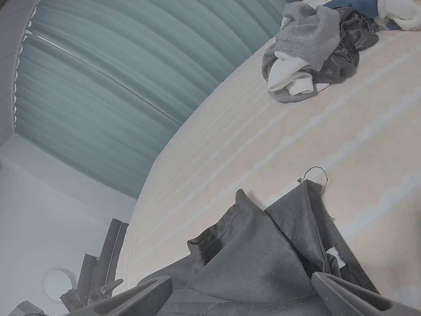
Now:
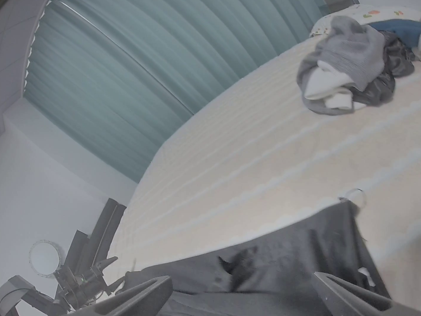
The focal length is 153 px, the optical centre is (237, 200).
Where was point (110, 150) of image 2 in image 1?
[108, 172]
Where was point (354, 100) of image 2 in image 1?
[315, 82]
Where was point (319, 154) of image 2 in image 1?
[285, 141]
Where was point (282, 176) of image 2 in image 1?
[253, 169]
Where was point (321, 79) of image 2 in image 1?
[279, 69]
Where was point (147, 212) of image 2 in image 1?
[146, 224]
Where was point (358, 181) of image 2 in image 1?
[322, 159]
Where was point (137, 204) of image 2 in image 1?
[138, 219]
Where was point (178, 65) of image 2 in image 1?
[160, 81]
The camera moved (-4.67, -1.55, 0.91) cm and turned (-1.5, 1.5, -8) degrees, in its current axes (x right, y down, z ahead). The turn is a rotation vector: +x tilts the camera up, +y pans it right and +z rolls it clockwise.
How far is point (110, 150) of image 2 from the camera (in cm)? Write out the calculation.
Match in image 1: (108, 172)
Lens distortion: too large to triangulate
Depth by eye ≈ 171.2 cm
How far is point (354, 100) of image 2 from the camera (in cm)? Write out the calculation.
Match in image 1: (315, 82)
Lens distortion: too large to triangulate
Depth by eye ≈ 19.9 cm
